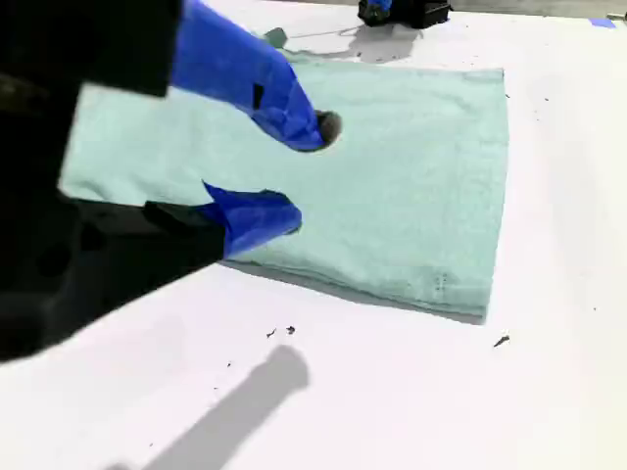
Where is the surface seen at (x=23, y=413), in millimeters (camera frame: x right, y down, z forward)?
(-96, 63, 133)

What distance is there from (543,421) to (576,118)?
237mm

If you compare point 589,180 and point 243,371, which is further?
point 589,180

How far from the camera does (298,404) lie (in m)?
0.135

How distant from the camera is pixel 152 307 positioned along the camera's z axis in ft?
0.544

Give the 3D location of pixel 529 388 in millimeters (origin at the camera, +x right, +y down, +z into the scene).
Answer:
(64, 58, 141)

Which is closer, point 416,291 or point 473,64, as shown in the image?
point 416,291

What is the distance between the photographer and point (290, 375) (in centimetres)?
14.3

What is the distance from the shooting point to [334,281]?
17.7 centimetres

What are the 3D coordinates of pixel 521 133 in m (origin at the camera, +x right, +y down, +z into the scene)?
(0.121, -0.066, 0.277)

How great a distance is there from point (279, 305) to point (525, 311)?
9.6cm

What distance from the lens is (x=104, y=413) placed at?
133mm

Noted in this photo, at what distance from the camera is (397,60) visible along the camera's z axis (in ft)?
1.261

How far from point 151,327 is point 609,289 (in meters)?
0.180

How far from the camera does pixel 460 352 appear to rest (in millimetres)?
152

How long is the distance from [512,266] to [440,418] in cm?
8.3

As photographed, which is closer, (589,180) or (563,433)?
(563,433)

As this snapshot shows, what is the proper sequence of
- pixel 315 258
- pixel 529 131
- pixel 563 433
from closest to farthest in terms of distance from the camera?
pixel 563 433 → pixel 315 258 → pixel 529 131

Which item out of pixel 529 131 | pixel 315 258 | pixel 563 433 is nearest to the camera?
pixel 563 433

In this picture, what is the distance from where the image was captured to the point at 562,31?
44.7cm

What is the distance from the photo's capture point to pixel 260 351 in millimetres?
151

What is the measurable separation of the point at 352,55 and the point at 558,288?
30.8 cm
